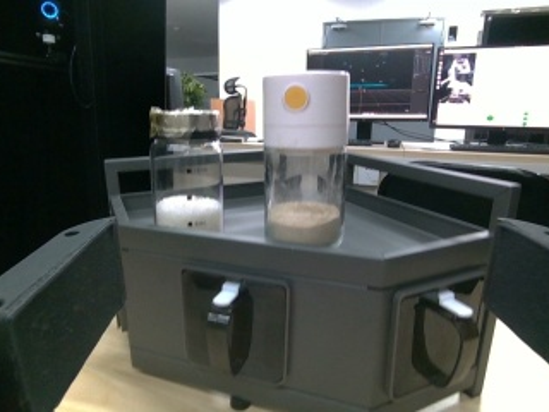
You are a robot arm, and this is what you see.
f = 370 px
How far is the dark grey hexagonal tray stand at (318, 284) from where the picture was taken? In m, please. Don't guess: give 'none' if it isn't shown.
0.22
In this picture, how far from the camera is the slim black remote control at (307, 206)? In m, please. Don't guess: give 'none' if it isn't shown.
none
